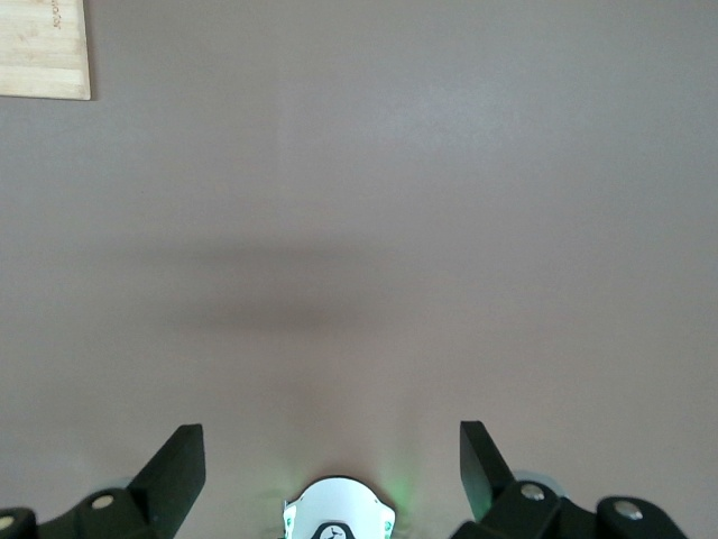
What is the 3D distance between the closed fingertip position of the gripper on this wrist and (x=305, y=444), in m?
0.601

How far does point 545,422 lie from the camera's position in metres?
0.688

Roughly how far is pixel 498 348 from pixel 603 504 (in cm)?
58.7

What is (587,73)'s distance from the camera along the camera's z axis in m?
0.569

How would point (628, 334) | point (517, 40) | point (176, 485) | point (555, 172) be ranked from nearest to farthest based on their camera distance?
1. point (176, 485)
2. point (517, 40)
3. point (555, 172)
4. point (628, 334)

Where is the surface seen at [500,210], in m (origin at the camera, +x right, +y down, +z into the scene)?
(0.197, -0.086, 0.615)

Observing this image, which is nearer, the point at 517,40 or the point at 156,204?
the point at 517,40

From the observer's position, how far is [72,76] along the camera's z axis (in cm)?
59.1

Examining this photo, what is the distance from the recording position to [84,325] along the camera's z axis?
0.680m

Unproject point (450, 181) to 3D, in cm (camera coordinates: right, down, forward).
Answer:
(12.4, -12.6, 60.9)

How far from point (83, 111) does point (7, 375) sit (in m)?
0.451

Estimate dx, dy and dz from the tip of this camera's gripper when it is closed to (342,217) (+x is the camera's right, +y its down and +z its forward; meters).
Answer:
(-0.017, -0.137, 0.462)

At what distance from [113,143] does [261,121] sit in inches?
8.52

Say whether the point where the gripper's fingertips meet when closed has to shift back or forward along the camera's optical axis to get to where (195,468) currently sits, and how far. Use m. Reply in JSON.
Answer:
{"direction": "back", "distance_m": 0.021}

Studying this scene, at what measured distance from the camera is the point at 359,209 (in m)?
0.622

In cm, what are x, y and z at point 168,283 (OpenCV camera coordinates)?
(-29.4, 1.9, 65.9)

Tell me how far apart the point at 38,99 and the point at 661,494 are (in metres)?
1.131

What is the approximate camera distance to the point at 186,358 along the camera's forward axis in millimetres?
687

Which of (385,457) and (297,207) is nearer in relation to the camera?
(297,207)

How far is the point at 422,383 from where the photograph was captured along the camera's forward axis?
0.682 metres

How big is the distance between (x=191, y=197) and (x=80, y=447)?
482 millimetres

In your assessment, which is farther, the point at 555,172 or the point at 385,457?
the point at 385,457

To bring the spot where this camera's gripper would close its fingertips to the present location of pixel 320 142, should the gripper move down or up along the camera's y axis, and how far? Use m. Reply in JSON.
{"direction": "up", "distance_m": 0.239}

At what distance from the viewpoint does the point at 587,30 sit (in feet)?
1.829

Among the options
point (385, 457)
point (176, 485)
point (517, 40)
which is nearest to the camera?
point (176, 485)

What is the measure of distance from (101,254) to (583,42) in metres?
0.742

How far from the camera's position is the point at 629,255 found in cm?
62.2
